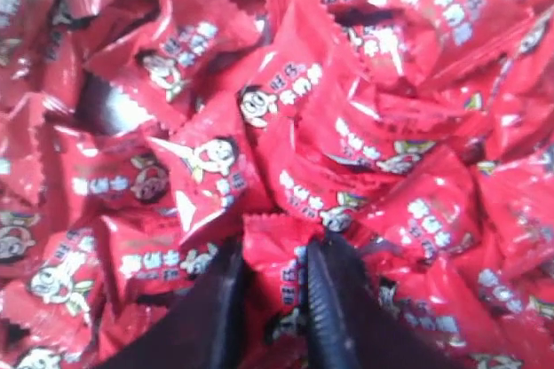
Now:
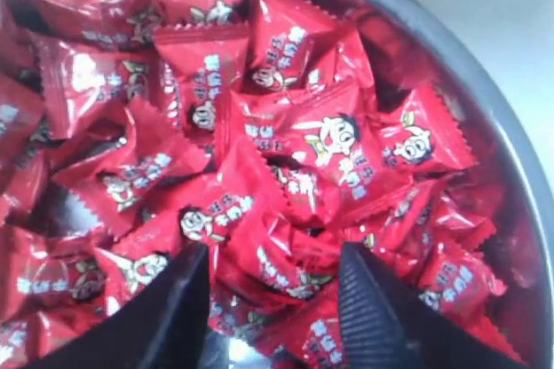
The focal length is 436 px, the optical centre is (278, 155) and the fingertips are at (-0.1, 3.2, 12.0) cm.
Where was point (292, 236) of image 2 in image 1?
[378, 98]
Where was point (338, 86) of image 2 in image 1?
out of view
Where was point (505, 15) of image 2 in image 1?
out of view
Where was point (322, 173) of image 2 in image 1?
[411, 13]
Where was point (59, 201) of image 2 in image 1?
[102, 99]
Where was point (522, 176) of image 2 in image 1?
out of view
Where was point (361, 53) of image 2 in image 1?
out of view
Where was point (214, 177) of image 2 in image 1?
[272, 48]
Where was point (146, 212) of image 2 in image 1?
[201, 102]
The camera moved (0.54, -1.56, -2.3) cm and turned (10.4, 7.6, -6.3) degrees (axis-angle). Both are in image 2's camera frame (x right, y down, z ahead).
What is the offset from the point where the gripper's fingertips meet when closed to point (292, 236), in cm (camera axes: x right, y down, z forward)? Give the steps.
Same point in image 1: (378, 98)
Lens distortion: small
Without the rotation = (378, 98) rotated by (-10.4, -7.6, 6.3) degrees = (319, 186)
Shift in y = 186 - 236 = -50 px
Pixels from centre = 186 - 155 = 31 px
Depth = (focal length * move down - pixels from centre * move ahead) / shift = (436 * (-1.56) - 31 * (-2.3)) / (-50) = (-680.16 - (-71.3)) / (-50) = -608.86 / (-50) = 12.2 cm
Right of the camera = (x - centre x) * depth / focal length = (292 - 278) * 12.2 / 436 = 0.4 cm
Down from the camera = (y - centre y) * depth / focal length = (236 - 155) * 12.2 / 436 = 2.3 cm
From the fingertips = (right, down, depth) - fingertips = (0.4, 2.3, 12.2) - (-0.1, 3.2, 12.0) = (0.5, -0.9, 0.2) cm
If I closed now, would that point be between the fingertips? yes
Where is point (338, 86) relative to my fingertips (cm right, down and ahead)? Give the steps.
Same point in image 1: out of view, so can't triangulate
Depth: about 13.3 cm
Right of the camera = (x - centre x) * depth / focal length = (338 - 278) * 13.3 / 436 = 1.8 cm
Down from the camera = (y - centre y) * depth / focal length = (86 - 155) * 13.3 / 436 = -2.1 cm
From the fingertips = (right, down, depth) - fingertips = (1.8, -2.1, 13.3) - (-0.1, 3.2, 12.0) = (1.9, -5.3, 1.3) cm
If I closed now, would that point be between the fingertips? no
